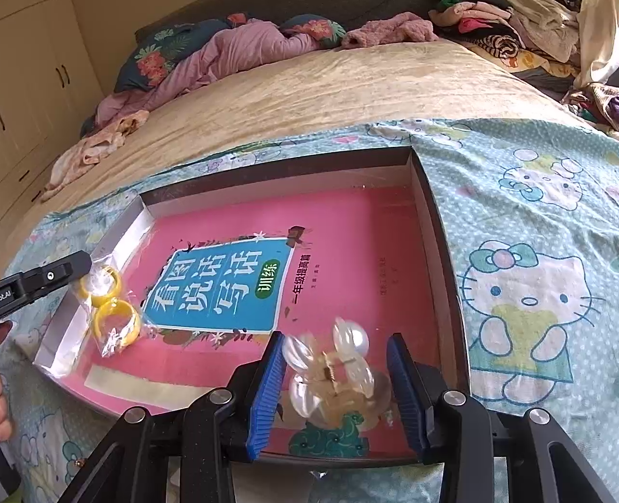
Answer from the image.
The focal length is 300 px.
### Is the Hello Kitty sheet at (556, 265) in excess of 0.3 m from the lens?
no

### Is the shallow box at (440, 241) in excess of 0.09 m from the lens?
yes

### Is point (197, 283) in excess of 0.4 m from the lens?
no

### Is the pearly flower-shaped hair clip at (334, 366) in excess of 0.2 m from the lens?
no

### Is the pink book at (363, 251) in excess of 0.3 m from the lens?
no

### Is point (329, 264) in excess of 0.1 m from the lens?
yes

